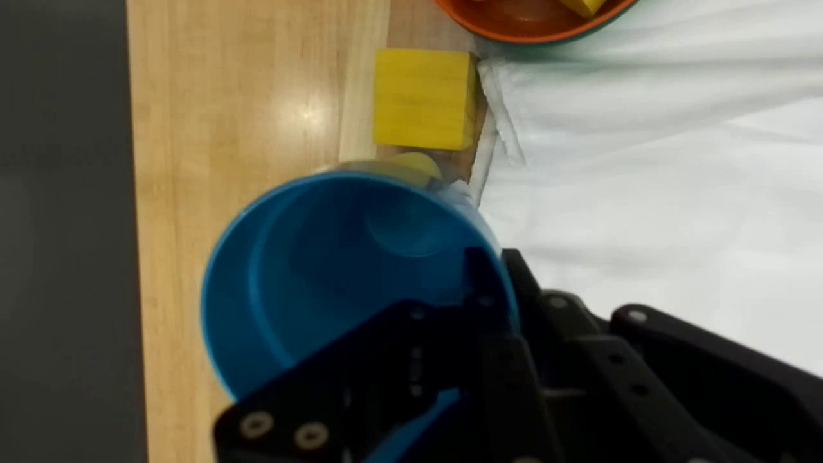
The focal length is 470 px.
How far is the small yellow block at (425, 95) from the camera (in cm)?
24.2
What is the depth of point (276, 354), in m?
0.177
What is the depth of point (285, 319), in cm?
18.6
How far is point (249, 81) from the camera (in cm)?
33.0
